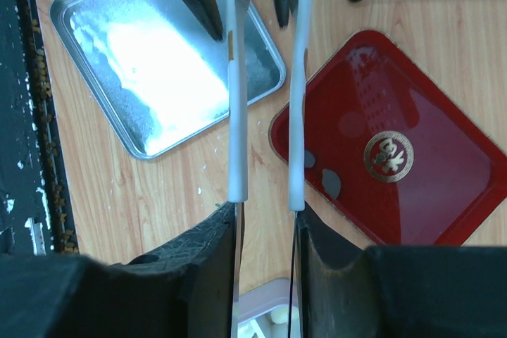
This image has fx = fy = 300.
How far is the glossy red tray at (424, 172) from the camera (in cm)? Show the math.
Real span ≈ 23.8 cm
Edge pixels: (313, 77), (473, 230)
Span in pixels = √((473 − 313)² + (230 − 77)²) = 221 px
Depth = focal length × real span ÷ span in pixels = 300 × 23.8 ÷ 221 = 32.3 cm
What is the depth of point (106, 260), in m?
0.324
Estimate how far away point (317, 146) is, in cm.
32.5
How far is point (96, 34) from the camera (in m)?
0.310
